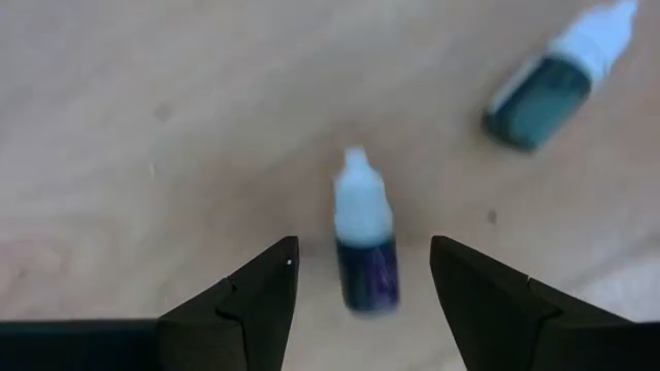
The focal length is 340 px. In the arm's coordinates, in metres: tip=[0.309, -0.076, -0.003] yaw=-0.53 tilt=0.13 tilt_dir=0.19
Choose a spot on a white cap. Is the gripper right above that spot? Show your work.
White cap: pixel (362, 210)
Going straight down, the gripper lands at: (363, 246)
Gap right in the image ≈ -0.001 m
Gap up in the image ≈ 0.014 m
Image right, in the arm's axes = (cos(yaw), sin(yaw)) = (cos(-0.53), sin(-0.53)) = (0.863, -0.506)
Image up, in the arm's axes = (-sin(yaw), cos(yaw)) = (0.506, 0.863)
Move = gap right × image right + gap up × image up = -0.001 × (0.863, -0.506) + 0.014 × (0.506, 0.863) = (0.006, 0.013) m
New position = tip + move = (0.309, -0.076) + (0.006, 0.013) = (0.315, -0.063) m
Length of the move = √(0.006² + 0.013²) = 0.014 m
Lined up (within 0.02 m)? 0.014 < 0.02, so yes
